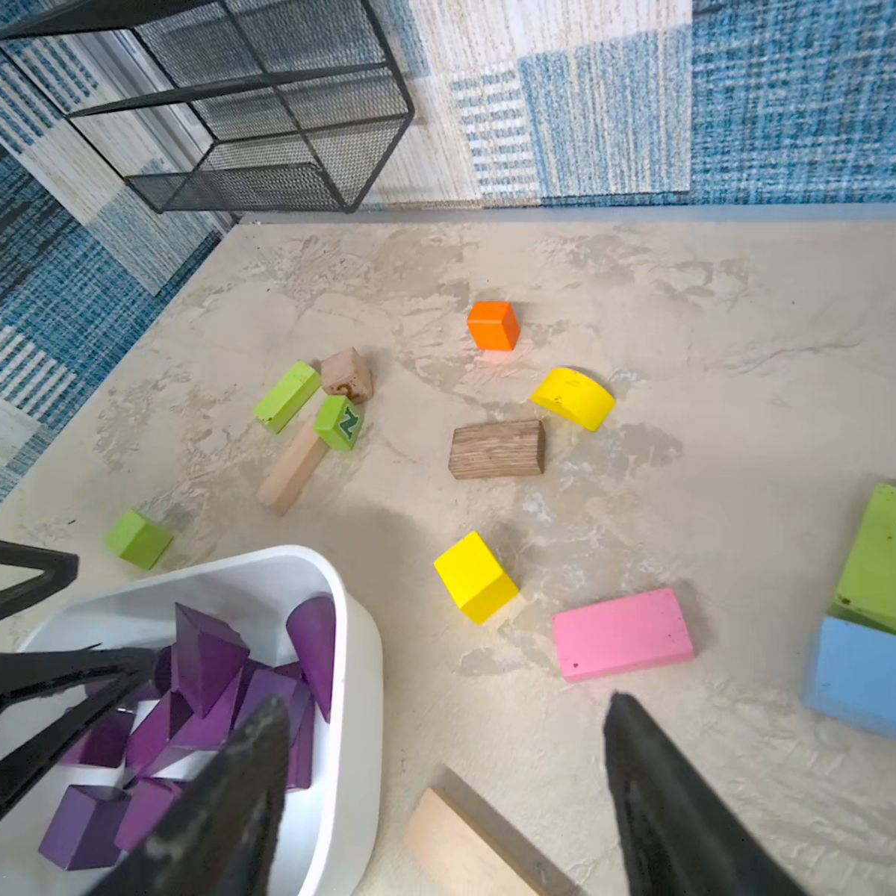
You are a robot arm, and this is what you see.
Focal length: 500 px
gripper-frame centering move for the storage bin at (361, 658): left 0.045 meters, down 0.117 meters
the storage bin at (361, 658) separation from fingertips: 0.174 meters
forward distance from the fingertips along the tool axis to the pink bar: 0.117 meters
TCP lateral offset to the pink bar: right 0.083 meters
